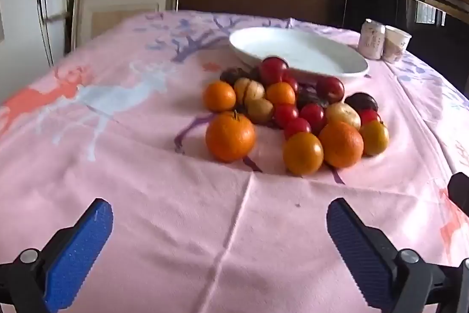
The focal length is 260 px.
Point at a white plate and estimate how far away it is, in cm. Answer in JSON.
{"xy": [308, 52], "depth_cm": 50.2}
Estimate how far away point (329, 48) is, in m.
0.497
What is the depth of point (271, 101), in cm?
29.9
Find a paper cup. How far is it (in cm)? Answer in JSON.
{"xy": [396, 44], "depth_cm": 50.2}
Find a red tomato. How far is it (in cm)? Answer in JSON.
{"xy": [291, 125], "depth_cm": 25.5}
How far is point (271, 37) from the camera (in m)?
0.525
